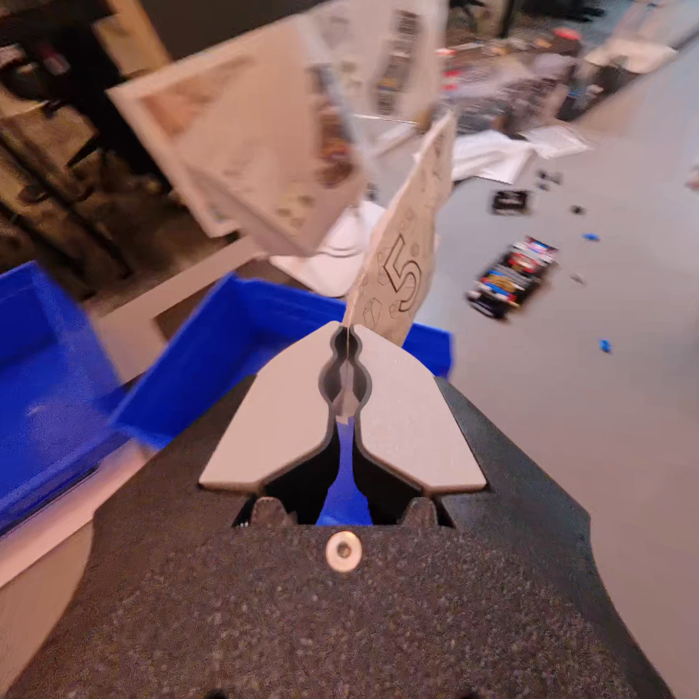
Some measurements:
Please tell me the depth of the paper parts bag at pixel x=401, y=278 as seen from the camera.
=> ~0.160 metres.
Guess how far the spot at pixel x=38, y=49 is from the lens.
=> ~1.324 metres.
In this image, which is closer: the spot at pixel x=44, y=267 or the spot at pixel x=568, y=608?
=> The spot at pixel x=568, y=608.
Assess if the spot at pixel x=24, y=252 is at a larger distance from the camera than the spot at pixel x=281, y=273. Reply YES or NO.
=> YES.
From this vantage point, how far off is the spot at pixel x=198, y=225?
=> ~1.741 metres.
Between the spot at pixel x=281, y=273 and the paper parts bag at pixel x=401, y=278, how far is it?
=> ~0.385 metres.
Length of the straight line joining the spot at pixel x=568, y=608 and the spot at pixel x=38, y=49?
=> ~2.374 metres.
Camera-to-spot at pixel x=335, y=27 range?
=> ~0.298 metres.
